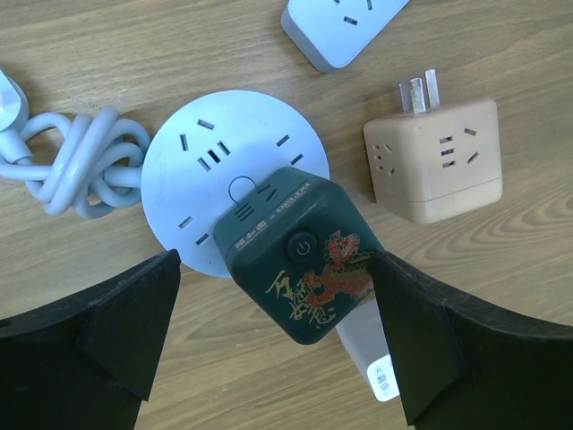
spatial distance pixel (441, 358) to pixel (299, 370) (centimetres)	19.2
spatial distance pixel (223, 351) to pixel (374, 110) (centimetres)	19.0
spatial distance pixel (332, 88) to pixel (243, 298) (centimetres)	14.6
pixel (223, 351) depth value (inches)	9.5
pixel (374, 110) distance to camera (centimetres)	22.3
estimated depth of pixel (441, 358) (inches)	3.3
